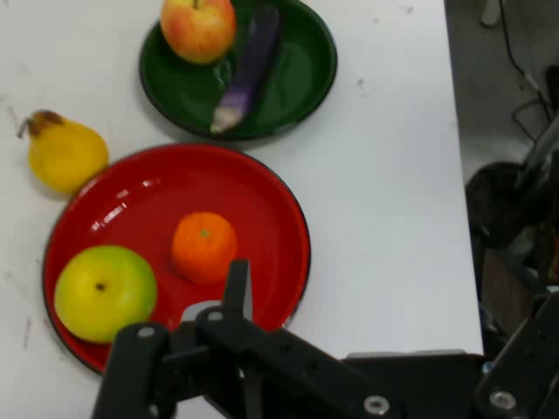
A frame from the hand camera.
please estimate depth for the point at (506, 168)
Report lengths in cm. Maybe 105.4 cm.
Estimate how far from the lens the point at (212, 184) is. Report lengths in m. The point at (212, 184) sits about 0.544 m away.
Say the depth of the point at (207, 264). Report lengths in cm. 48.3 cm, roughly.
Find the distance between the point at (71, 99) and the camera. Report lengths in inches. 24.1 in, roughly.
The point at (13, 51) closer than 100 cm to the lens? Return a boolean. True
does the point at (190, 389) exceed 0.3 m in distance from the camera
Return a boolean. False
